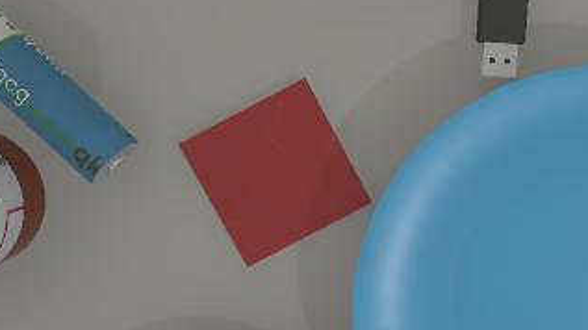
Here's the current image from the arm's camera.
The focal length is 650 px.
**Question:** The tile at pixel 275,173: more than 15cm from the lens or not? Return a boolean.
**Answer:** true

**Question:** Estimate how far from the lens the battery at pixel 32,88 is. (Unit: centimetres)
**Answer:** 22.5cm

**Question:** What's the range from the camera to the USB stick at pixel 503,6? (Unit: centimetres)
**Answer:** 21.4cm

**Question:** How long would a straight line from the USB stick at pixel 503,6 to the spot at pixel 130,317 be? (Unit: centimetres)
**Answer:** 17.6cm

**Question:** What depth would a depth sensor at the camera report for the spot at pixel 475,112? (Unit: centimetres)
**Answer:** 20.7cm

